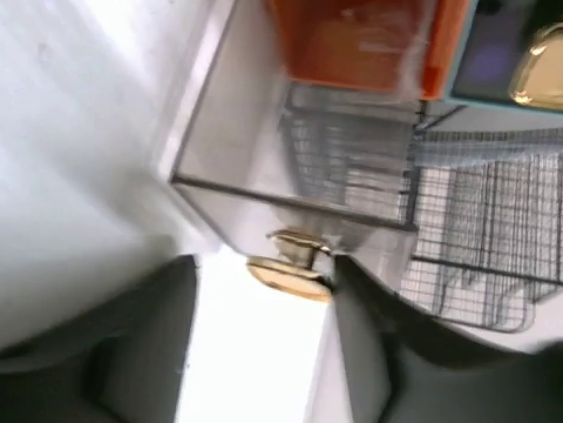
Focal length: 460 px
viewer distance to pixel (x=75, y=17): 8.2 cm.
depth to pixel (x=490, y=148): 33.2 cm.
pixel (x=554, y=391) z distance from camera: 3.9 cm.
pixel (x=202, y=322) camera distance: 17.5 cm.
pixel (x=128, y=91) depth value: 10.2 cm.
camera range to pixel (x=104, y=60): 9.2 cm.
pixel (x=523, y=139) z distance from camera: 31.6 cm.
